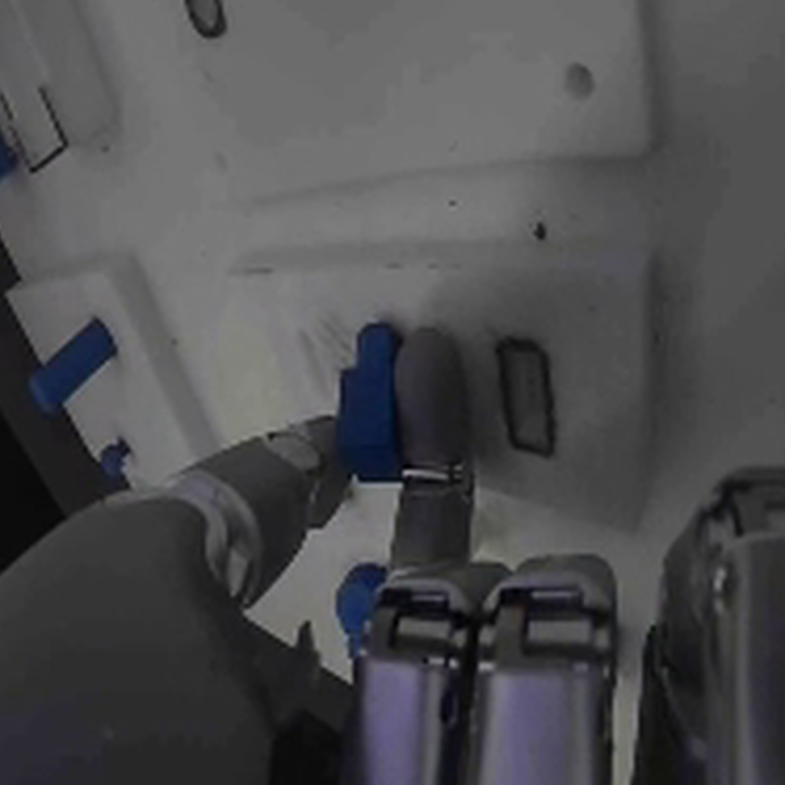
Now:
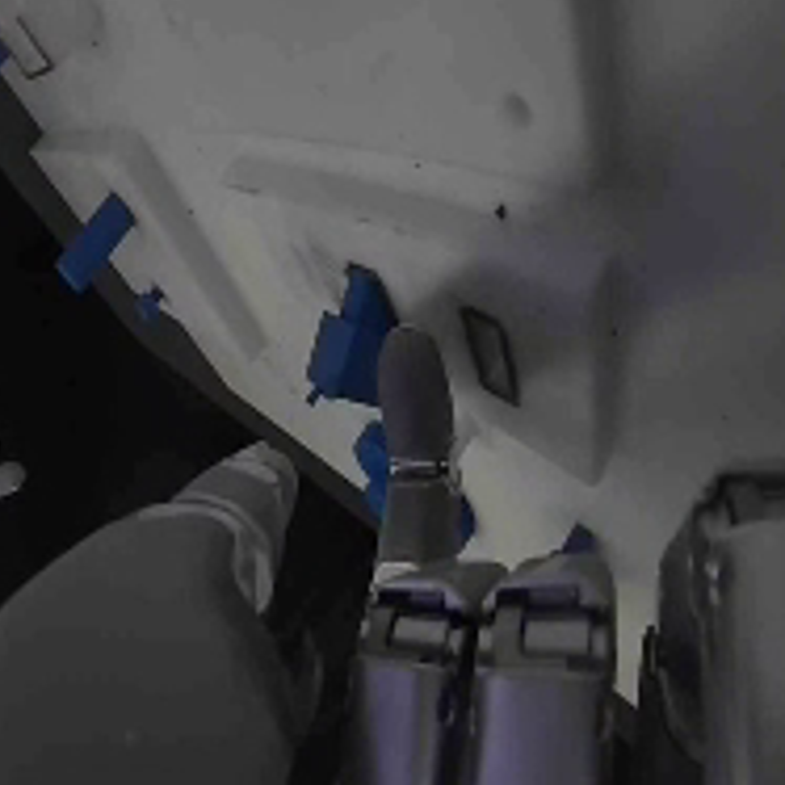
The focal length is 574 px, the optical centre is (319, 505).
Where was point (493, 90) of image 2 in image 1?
[553, 68]
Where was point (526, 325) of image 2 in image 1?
[568, 336]
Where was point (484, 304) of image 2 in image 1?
[523, 327]
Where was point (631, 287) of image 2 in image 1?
[671, 277]
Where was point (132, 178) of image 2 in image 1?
[119, 295]
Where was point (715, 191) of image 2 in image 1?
[747, 143]
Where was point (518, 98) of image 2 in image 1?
[581, 67]
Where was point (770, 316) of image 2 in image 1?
out of view
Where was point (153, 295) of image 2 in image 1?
[117, 449]
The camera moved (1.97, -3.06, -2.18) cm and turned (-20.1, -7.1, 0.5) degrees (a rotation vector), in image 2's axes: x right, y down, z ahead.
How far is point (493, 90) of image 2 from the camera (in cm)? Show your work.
In image 1: (553, 68)
Lens distortion: too large to triangulate
Depth by eye ~ 6.8 cm
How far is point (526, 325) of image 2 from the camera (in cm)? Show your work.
In image 1: (568, 336)
Lens distortion: too large to triangulate
Depth by eye ~ 10.2 cm
